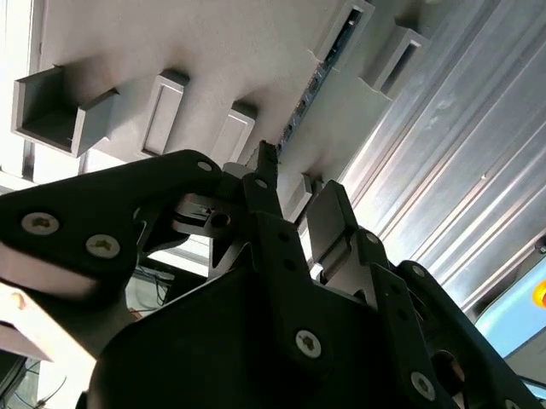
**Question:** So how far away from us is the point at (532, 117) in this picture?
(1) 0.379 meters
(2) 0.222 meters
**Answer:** 2

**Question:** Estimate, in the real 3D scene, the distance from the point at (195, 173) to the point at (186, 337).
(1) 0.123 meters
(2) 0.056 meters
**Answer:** 2

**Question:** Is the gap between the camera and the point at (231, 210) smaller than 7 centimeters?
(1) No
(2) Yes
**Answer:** 1

